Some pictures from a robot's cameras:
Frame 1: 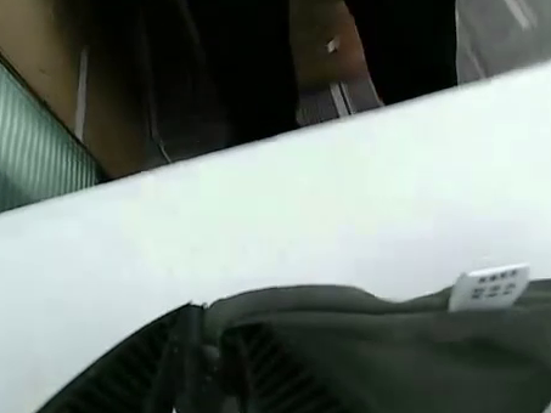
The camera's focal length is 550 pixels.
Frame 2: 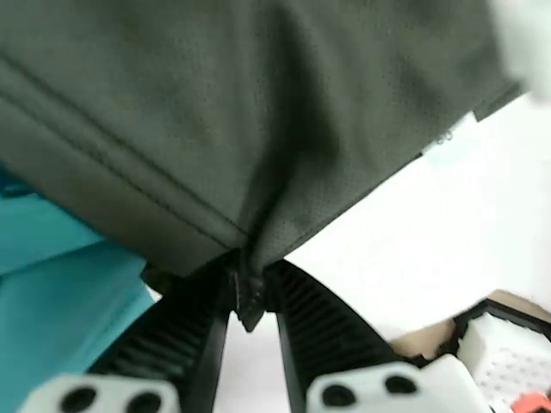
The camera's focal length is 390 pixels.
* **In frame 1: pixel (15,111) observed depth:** 106.7 cm
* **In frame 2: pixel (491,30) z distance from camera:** 11.4 cm
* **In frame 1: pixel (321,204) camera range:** 42.1 cm
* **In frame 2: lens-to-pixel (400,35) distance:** 11.1 cm
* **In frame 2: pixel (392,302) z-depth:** 18.2 cm
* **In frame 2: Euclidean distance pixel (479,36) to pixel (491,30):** 0.4 cm
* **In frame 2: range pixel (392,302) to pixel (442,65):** 11.0 cm
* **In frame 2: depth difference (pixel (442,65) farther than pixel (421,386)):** 4.1 cm
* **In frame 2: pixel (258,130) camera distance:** 12.3 cm
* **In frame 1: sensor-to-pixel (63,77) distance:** 130.3 cm
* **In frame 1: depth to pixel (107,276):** 42.8 cm
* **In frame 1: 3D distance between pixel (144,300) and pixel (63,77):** 105.2 cm
